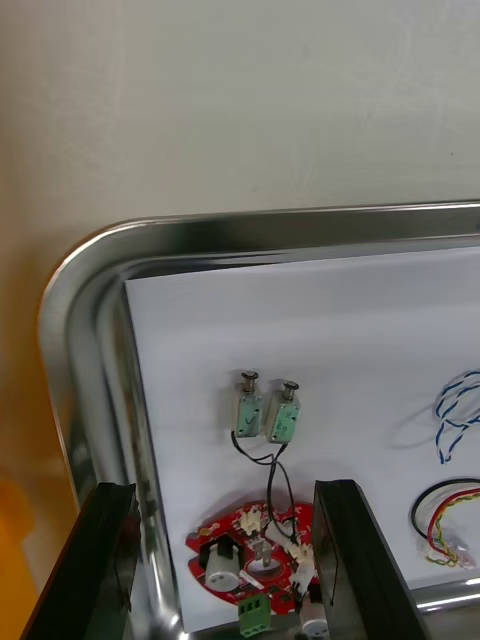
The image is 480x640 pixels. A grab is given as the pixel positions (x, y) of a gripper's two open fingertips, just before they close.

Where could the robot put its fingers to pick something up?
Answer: [[213, 408], [311, 411]]

